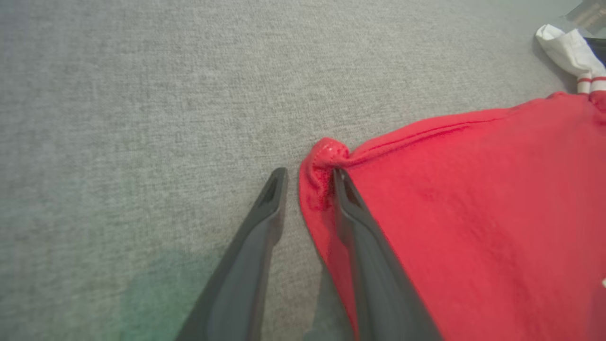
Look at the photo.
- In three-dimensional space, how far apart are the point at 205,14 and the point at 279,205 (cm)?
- That's roughly 10.9 cm.
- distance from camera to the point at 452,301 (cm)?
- 8.9 cm, roughly.
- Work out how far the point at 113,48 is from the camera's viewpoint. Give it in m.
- Approximately 0.097 m.
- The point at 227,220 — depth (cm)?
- 8.2 cm from the camera.
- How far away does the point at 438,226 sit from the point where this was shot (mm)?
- 101 mm from the camera.
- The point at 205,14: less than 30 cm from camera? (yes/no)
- Yes.
